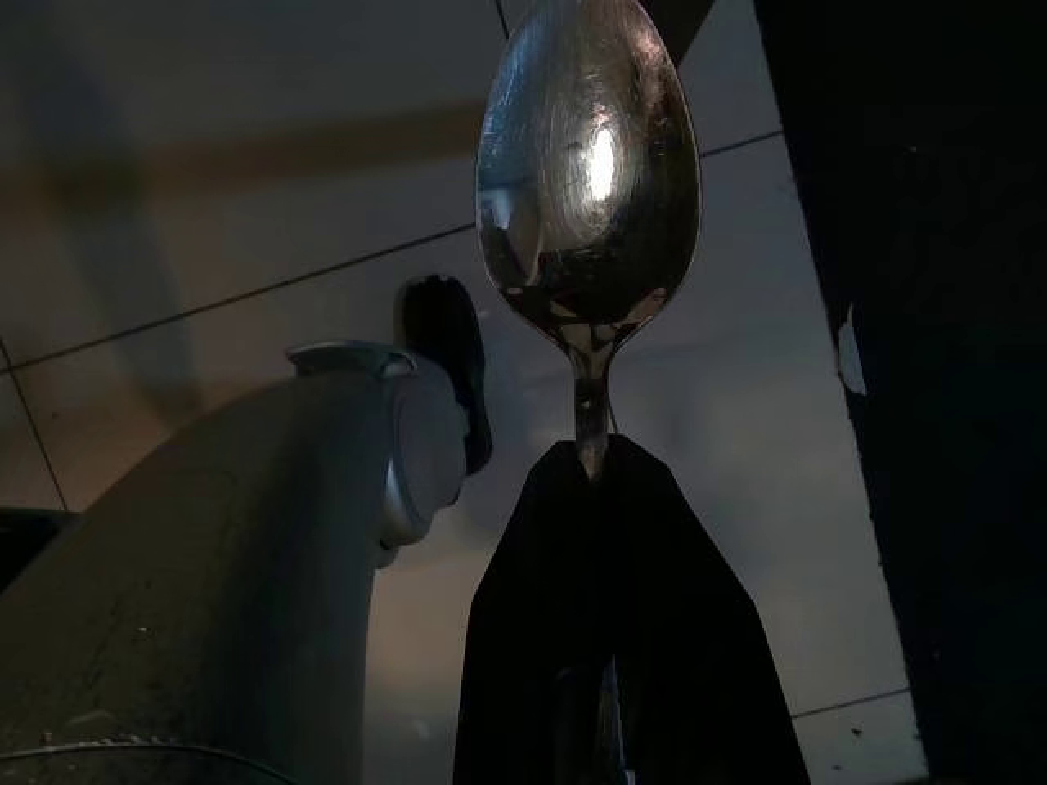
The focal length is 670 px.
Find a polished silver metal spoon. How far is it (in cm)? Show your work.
Location: (588, 172)
Endpoints: (480, 239), (696, 239)
Size in the image = 696 - 480 = 216 px
Real size: about 3.6 cm
Distance = focal length * real size / size in the image = 670 * 3.6 / 216 = 11.2 cm
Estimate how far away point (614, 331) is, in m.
0.110
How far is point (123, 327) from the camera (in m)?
0.656
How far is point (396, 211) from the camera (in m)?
0.628
